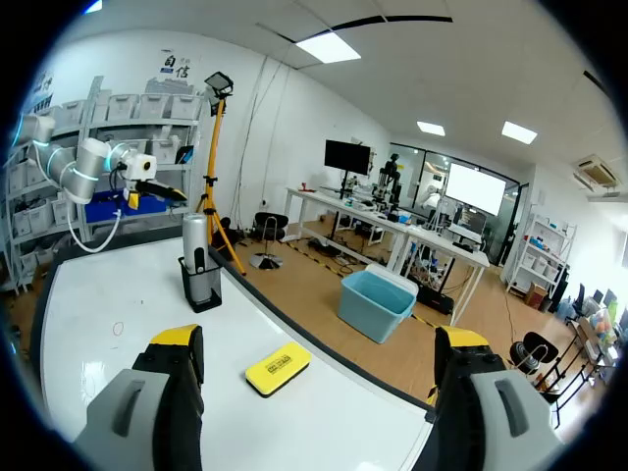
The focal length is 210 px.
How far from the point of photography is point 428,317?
1.728 metres

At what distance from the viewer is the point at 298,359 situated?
0.960ft

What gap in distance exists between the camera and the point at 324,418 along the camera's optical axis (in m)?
0.217

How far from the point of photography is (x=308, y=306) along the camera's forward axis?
5.431 ft

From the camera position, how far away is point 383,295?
5.317 ft

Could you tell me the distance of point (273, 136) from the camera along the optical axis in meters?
2.678

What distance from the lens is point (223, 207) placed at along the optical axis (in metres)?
2.503

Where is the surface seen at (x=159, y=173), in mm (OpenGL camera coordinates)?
(-1713, 719, -1647)

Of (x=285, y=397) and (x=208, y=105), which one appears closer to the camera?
(x=285, y=397)

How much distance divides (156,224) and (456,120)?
4799mm

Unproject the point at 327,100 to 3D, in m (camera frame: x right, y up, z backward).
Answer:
(0.148, 2.540, -3.150)

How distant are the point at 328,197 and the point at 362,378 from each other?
2242 mm

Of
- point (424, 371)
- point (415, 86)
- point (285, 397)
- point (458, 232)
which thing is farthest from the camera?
point (415, 86)

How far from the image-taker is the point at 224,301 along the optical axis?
418mm

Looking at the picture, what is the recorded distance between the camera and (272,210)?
3.194 metres

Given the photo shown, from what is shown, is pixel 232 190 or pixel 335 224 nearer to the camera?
pixel 232 190

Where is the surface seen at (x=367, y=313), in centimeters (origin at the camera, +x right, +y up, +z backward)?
(34.3, -52.0, -137.8)

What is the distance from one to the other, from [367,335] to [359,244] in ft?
6.697

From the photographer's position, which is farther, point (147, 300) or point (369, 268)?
point (369, 268)

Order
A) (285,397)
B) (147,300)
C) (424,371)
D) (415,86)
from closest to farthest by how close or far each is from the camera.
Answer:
(285,397), (147,300), (424,371), (415,86)

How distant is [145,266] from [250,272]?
1555 millimetres

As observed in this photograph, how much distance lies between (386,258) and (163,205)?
2.953 metres

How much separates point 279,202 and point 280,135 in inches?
41.89
